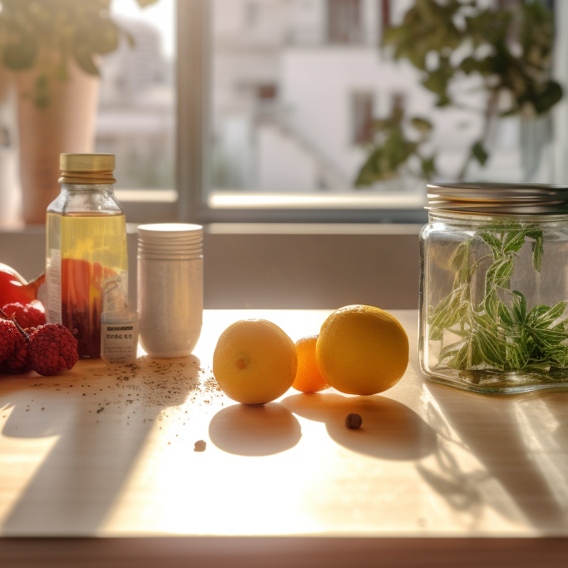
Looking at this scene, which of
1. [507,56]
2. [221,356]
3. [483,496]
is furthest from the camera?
[507,56]

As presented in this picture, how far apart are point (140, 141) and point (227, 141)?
0.26 meters

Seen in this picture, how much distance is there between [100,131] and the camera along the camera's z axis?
2540 mm

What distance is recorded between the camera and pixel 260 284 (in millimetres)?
2181

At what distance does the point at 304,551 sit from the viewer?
479 millimetres

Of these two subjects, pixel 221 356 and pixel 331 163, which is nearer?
pixel 221 356

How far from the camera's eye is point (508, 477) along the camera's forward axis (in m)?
0.58

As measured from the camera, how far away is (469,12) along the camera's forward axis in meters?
2.26

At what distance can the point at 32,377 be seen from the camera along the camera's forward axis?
0.87 metres

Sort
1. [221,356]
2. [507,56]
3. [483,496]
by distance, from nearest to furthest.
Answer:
[483,496] < [221,356] < [507,56]

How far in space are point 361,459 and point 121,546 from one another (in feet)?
0.66

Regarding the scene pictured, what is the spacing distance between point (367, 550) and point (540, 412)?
0.31 metres

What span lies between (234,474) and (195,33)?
1.98 meters

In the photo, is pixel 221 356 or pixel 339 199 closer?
pixel 221 356

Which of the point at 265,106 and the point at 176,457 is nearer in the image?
the point at 176,457

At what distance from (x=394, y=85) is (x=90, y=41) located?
0.91m

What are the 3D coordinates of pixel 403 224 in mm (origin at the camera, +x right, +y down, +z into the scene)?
(346, -173, 2457)

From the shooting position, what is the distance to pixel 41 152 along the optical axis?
2192 mm

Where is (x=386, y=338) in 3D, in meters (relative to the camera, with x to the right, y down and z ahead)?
(0.09, 0.05, 0.77)

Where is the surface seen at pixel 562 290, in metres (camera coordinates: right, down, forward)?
(0.26, 0.01, 0.79)

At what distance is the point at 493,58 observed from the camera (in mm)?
2209

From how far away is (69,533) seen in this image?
0.48 meters

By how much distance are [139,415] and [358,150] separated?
192cm
